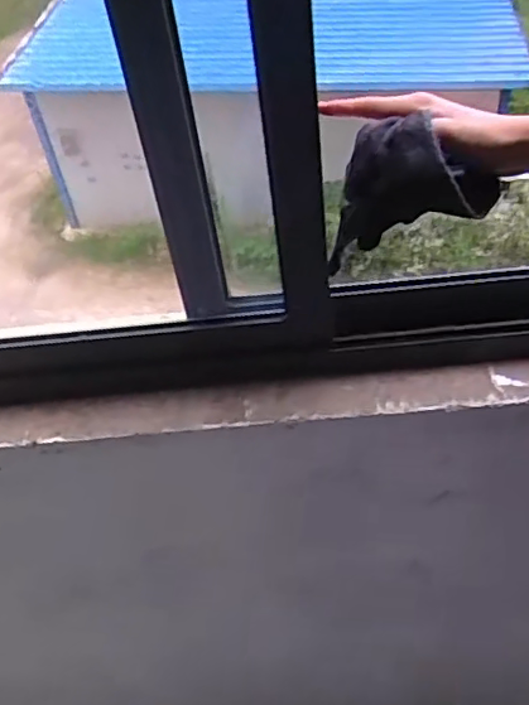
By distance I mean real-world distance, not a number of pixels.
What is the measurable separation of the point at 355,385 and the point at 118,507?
14.00 inches

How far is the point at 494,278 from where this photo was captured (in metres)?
0.785

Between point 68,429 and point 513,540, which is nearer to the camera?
point 68,429

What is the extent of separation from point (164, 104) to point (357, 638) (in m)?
0.923

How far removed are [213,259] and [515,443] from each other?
0.409 m

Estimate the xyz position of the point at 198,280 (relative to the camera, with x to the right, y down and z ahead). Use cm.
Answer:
(-7.1, -7.8, 76.5)

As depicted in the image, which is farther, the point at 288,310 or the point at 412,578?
the point at 412,578

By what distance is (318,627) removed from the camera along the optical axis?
1148 mm

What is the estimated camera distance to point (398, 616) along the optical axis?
3.652 ft

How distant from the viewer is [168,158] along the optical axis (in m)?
0.664

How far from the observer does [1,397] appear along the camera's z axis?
0.845 meters

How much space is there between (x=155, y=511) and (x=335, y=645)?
0.467m

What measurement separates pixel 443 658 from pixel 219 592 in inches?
18.13

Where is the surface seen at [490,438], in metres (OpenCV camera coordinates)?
(0.262, 0.099, 0.823)

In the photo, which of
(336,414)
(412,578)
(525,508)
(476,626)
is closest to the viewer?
(336,414)

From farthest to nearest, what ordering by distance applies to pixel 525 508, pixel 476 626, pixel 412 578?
1. pixel 476 626
2. pixel 412 578
3. pixel 525 508

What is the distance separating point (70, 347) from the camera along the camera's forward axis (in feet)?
2.616

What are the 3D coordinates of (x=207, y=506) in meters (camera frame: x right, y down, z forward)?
(-0.074, 0.200, 0.929)

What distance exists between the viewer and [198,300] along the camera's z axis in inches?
30.63

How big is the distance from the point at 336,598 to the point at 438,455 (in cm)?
34.9

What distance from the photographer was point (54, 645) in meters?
1.173

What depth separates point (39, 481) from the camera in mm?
861
